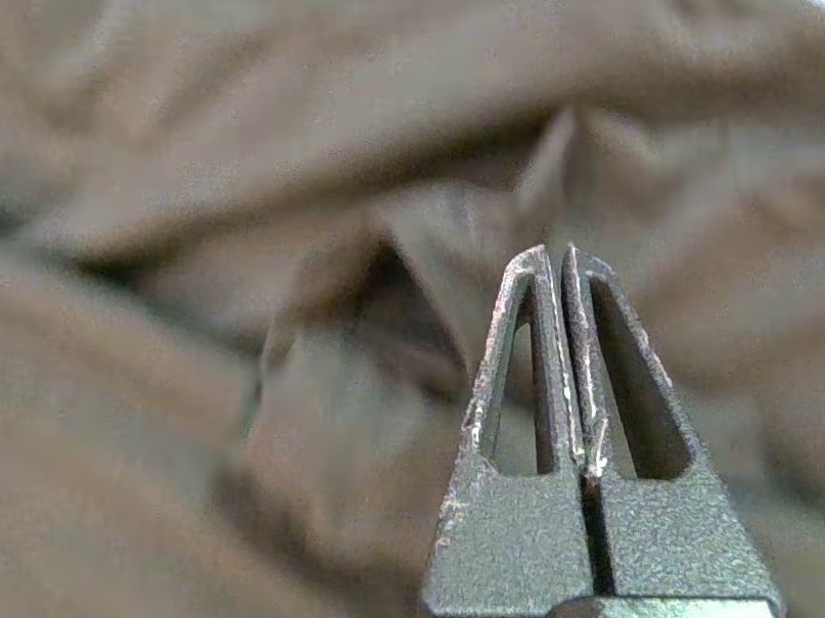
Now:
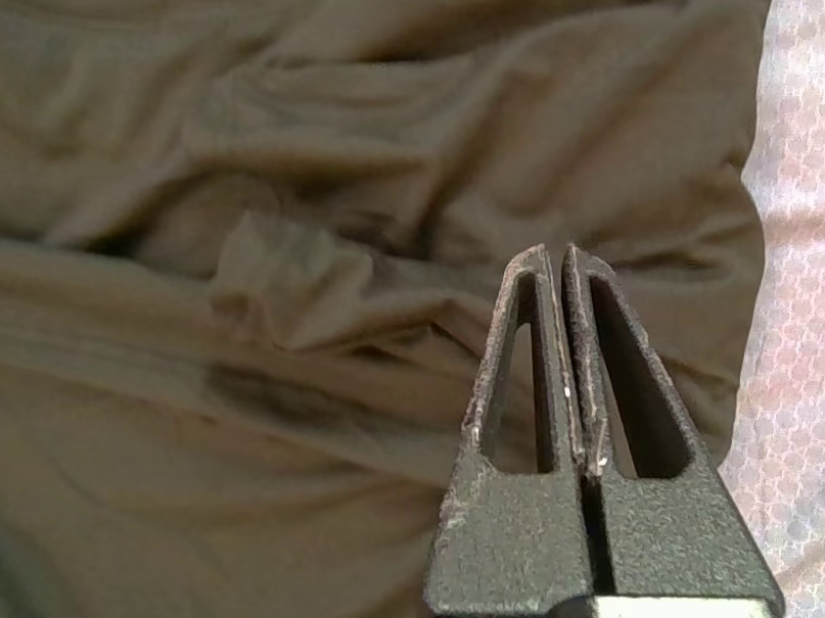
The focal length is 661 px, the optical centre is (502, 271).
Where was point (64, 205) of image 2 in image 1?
[60, 196]
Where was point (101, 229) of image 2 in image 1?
[102, 243]
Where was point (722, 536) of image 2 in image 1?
on the gripper
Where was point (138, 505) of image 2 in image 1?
out of view
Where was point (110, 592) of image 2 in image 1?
out of view
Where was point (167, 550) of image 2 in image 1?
out of view
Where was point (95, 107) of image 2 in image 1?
[124, 76]
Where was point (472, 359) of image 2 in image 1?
hidden
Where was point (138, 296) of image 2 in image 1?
[136, 359]
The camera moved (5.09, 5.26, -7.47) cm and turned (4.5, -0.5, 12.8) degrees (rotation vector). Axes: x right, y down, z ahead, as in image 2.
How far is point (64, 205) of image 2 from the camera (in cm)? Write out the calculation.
Match in image 1: (60, 196)
Lens distortion: small
With the camera's turn undone = (60, 196) rotated by (-4.5, 0.5, -12.8) degrees = (68, 346)
Disparity in y = 346 − 205 = 141 px
Pixels from centre = 346 − 271 = 75 px
Depth = (focal length × move down − pixels from centre × move ahead) ÷ disparity = (661 × 5.26 − 75 × (-7.47)) ÷ 141 = (3476.86 − (-560.25)) ÷ 141 = 4037.11 ÷ 141 = 28.6 cm
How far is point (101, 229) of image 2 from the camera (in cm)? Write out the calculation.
Match in image 1: (102, 243)
Lens distortion: small
With the camera's turn undone = (102, 243) rotated by (-4.5, 0.5, -12.8) degrees = (117, 383)
Disparity in y = 383 − 229 = 154 px
Pixels from centre = 383 − 271 = 112 px
Depth = (focal length × move down − pixels from centre × move ahead) ÷ disparity = (661 × 5.26 − 112 × (-7.47)) ÷ 154 = (3476.86 − (-836.64)) ÷ 154 = 4313.5 ÷ 154 = 28.0 cm
